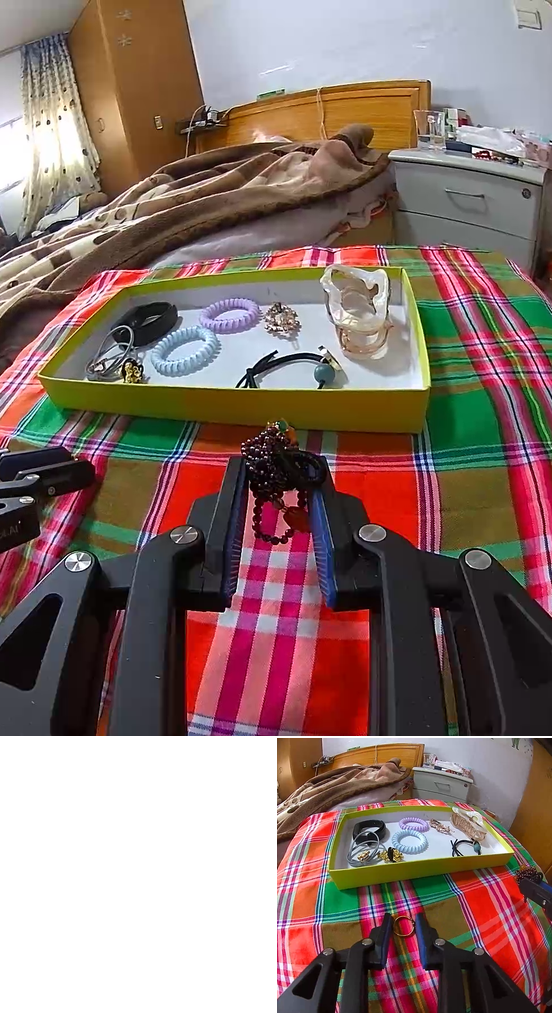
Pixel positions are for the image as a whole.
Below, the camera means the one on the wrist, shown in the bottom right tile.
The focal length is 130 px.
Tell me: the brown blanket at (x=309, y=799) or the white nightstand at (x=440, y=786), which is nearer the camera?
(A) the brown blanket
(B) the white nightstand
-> (A)
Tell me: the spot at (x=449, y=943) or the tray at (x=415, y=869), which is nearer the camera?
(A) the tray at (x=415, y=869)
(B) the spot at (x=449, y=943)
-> (B)
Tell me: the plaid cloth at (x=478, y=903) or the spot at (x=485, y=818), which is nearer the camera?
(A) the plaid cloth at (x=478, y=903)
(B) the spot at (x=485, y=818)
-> (A)
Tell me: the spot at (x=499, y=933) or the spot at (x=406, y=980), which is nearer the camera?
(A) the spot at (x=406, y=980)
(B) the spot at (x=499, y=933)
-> (A)
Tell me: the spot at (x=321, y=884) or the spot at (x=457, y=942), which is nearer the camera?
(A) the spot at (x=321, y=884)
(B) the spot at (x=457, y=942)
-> (B)
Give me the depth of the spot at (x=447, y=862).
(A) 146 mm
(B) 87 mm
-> (A)
